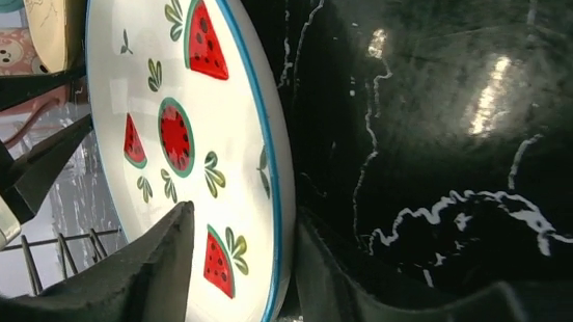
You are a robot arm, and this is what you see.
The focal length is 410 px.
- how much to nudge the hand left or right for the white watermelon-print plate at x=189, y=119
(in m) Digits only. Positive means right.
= -0.025
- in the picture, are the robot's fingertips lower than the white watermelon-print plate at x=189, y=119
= yes
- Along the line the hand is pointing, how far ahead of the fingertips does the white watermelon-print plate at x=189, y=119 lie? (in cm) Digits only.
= 6.0
